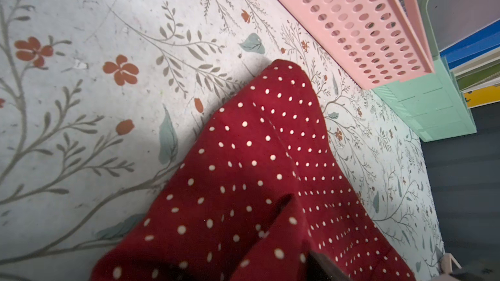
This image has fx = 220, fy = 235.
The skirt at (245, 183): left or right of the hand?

Right

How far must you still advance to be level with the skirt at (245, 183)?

4.6cm

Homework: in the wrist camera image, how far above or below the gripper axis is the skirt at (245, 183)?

Up: 0.6cm

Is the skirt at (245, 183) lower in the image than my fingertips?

No

